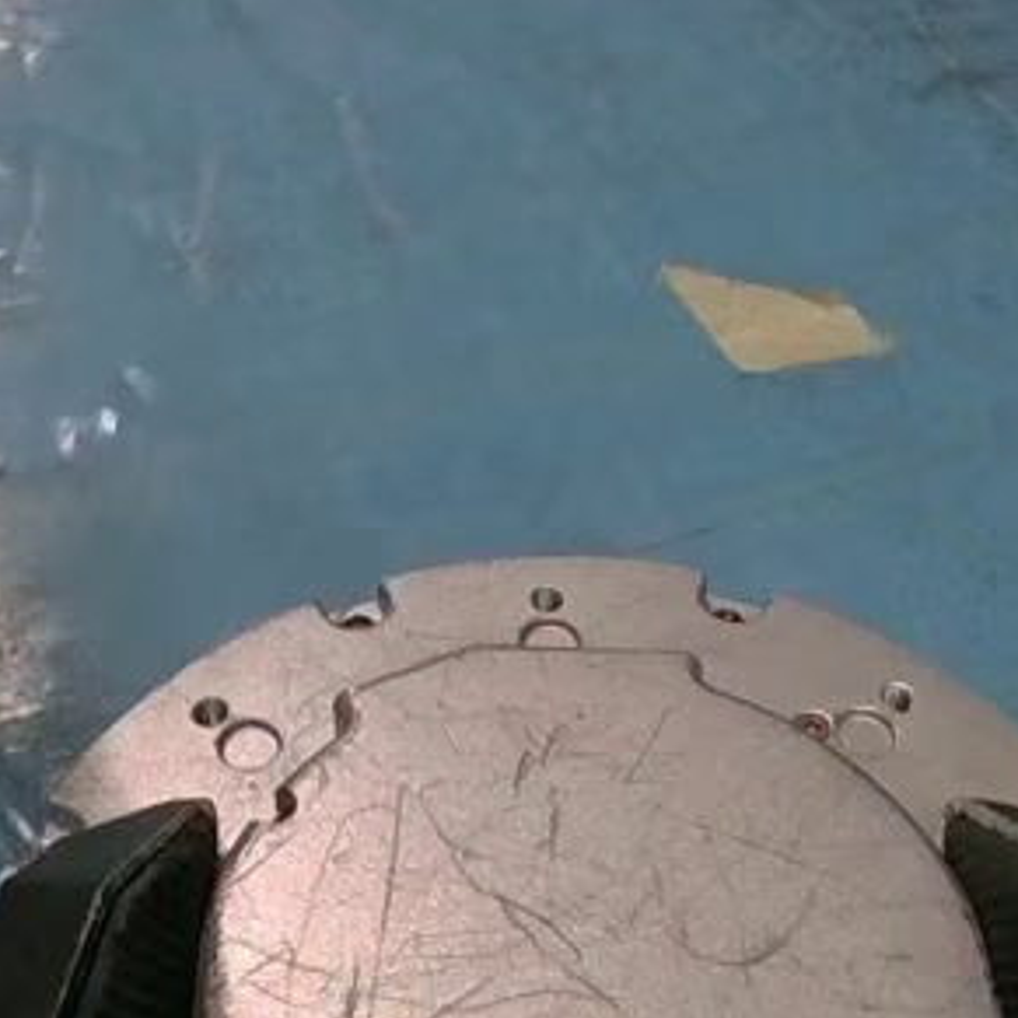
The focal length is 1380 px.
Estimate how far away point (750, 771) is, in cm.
9.9
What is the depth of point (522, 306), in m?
0.21
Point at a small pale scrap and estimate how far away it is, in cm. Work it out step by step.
Position in the image: (767, 330)
Edges: (690, 314), (889, 350)
Apparent size = √((889 − 690)² + (350 − 314)²) = 202 px
Actual size ≈ 3.0 cm
Depth = focal length × actual size / apparent size = 1380 × 3.0 / 202 = 20.5 cm
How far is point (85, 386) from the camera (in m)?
0.20
